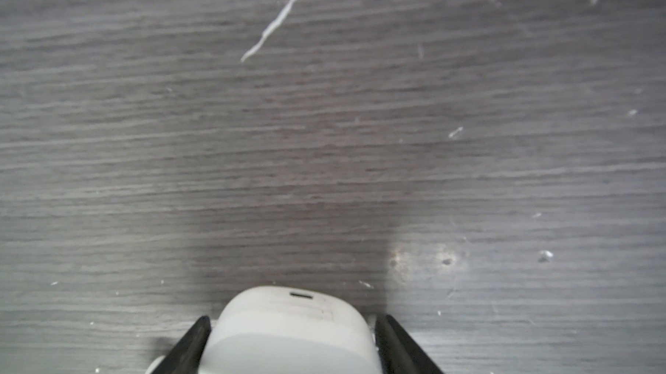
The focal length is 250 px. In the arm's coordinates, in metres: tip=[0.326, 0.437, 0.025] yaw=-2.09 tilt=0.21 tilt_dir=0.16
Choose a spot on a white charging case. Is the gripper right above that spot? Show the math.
White charging case: pixel (291, 349)
Going straight down, the gripper lands at: (293, 328)
Gap right in the picture: about 0.002 m
Gap up in the picture: about 0.013 m (as if seen from straight overhead; perspective puts the point's pixel below the landing spot)
Picture right, in the arm's axes = (cos(yaw), sin(yaw)) = (cos(-2.09), sin(-2.09)) = (-0.496, -0.868)
Picture up, in the arm's axes = (-sin(yaw), cos(yaw)) = (0.868, -0.496)
Move = gap right * picture right + gap up * picture up = 0.002 * (-0.496, -0.868) + 0.013 * (0.868, -0.496) = (0.010, -0.008) m
New position = tip + move = (0.326, 0.437) + (0.010, -0.008) = (0.336, 0.429) m
Distance to move = sqrt(0.010^2 + (-0.008)^2) = 0.013 m
Lined up (within 0.02 m)? 0.013 < 0.02, so yes
